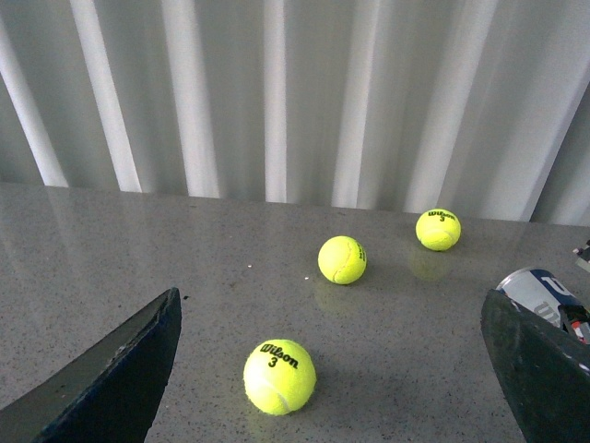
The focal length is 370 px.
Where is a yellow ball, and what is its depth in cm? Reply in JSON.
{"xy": [437, 226], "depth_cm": 56.9}
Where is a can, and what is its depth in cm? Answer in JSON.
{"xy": [558, 311], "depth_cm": 32.5}
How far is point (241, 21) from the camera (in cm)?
56.5
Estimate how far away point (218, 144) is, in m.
0.679
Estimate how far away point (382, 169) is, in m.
0.669
